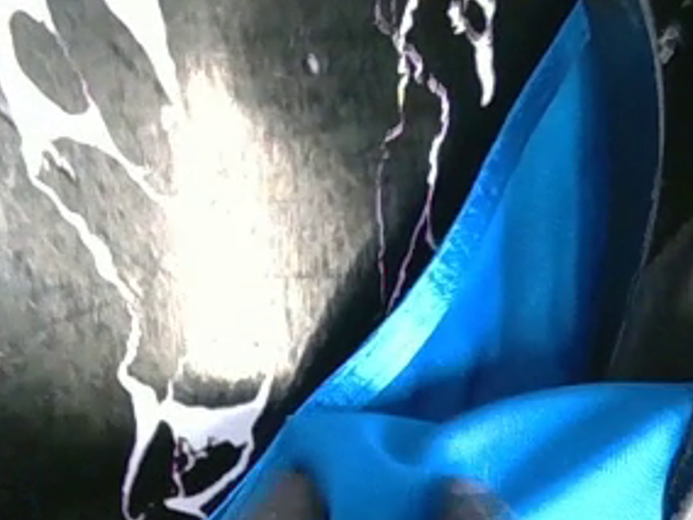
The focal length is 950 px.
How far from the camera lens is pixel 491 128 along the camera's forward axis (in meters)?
0.178

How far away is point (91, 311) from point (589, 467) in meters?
0.083

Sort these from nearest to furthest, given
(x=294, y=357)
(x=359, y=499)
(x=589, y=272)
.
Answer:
1. (x=359, y=499)
2. (x=294, y=357)
3. (x=589, y=272)

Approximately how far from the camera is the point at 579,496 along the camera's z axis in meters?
0.153

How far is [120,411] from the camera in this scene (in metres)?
0.135

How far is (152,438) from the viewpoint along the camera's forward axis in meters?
0.139

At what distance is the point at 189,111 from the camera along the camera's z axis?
0.450ft

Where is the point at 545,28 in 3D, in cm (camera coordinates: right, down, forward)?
(3.8, -4.3, 18.4)

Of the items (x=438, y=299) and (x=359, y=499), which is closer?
(x=359, y=499)

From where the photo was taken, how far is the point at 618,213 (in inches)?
7.48

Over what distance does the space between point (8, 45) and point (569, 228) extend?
0.364 ft

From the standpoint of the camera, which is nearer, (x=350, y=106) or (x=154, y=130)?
(x=154, y=130)

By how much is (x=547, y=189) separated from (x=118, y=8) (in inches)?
3.52

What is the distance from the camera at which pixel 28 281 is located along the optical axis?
0.125 m

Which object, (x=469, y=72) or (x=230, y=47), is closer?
(x=230, y=47)

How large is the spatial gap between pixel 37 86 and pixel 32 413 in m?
0.042

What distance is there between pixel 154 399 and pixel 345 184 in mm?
46

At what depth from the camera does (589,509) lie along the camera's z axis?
0.508 ft

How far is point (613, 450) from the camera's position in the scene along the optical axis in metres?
0.158

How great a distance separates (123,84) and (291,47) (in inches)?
1.11

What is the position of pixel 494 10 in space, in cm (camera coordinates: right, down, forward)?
(2.6, -4.4, 17.4)

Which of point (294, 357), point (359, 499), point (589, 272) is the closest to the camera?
point (359, 499)

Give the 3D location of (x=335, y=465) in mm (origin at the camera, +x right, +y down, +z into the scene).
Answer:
(-2, 31, 140)
